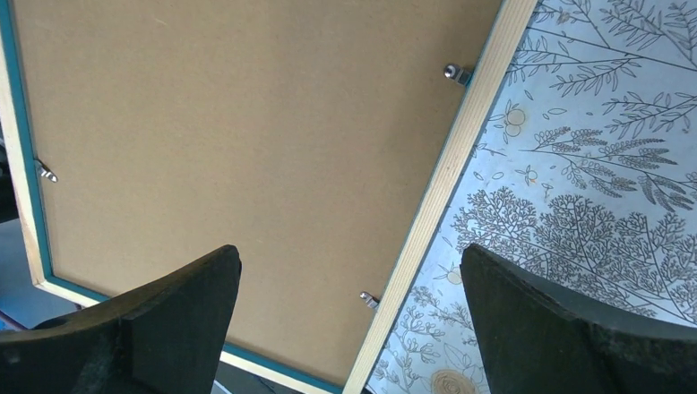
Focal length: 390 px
which is deeper the spot at pixel (128,257) or the spot at pixel (363,156) -> The spot at pixel (128,257).
Farther one, the spot at pixel (179,107) or the spot at pixel (243,357)? -> The spot at pixel (243,357).
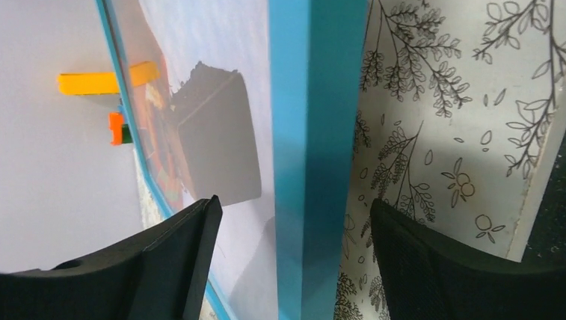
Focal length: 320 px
which is deeper the spot at pixel (2,297) or the spot at pixel (496,209) -> The spot at pixel (496,209).
Farther one, the spot at pixel (465,177) or the spot at pixel (94,9)? -> The spot at pixel (94,9).
